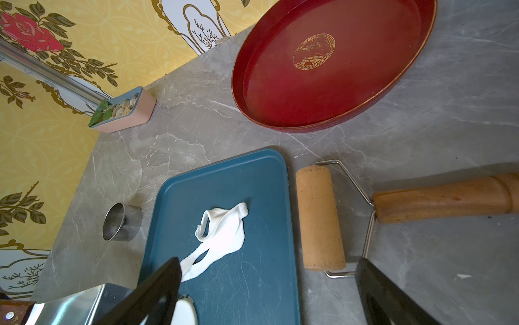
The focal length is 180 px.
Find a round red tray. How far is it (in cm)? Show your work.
Position in the image: (325, 54)
Endpoints: (234, 66), (409, 66)
Apparent size = 409 − 234 = 175 px
Actual size ≈ 28.3 cm
Depth = focal length × actual size ÷ apparent size = 180 × 28.3 ÷ 175 = 29.1 cm
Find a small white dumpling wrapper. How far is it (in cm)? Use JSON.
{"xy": [224, 239], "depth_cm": 25.1}
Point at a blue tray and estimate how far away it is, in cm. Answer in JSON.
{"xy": [246, 290], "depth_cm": 22.1}
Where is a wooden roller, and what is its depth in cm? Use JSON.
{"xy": [471, 202], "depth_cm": 14.2}
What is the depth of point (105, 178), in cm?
51.6
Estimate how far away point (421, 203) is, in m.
0.156
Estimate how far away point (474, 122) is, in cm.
17.9
